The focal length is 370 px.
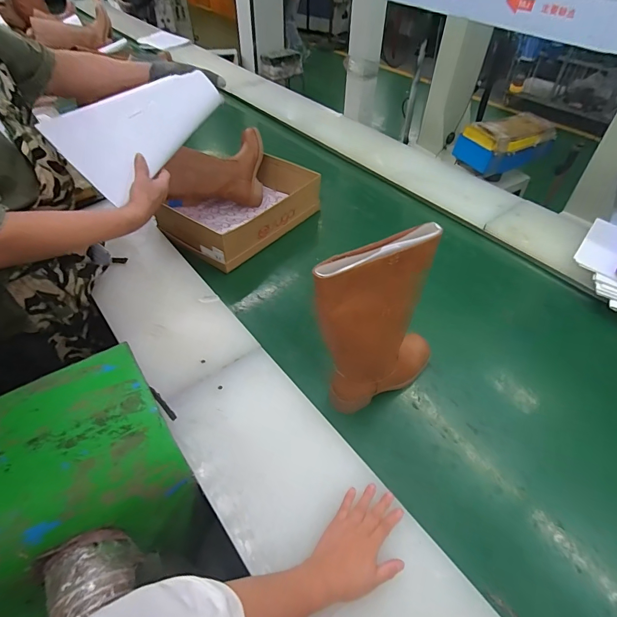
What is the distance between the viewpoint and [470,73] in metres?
1.455

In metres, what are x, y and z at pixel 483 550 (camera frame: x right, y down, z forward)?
(0.300, 0.415, 0.641)

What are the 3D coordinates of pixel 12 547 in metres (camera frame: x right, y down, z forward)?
(-0.400, 0.323, 0.506)

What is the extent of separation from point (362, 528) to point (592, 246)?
1.030 meters

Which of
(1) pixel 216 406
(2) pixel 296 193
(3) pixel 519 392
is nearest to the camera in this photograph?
(1) pixel 216 406

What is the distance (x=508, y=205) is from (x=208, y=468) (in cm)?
125.0

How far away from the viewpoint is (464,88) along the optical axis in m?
1.504

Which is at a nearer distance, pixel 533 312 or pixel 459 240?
pixel 533 312

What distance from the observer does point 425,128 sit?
1.682 m

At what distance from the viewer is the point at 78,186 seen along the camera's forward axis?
108.5 cm

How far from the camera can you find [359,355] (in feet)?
2.175

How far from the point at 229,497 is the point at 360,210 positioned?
1.062m

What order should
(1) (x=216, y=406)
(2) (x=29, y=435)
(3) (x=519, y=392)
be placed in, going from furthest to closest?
(3) (x=519, y=392), (1) (x=216, y=406), (2) (x=29, y=435)

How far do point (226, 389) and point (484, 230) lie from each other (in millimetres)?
964

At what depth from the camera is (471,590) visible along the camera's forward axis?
0.556 m

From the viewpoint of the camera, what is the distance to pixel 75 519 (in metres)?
0.543

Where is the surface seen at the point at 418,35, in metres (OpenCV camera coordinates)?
(0.617, -1.527, 2.094)

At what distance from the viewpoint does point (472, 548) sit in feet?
2.125

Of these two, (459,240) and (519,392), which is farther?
(459,240)

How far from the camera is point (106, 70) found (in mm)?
946

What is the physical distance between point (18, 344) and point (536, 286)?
6.147ft

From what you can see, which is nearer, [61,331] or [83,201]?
[61,331]

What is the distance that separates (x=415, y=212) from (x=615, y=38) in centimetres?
86.1
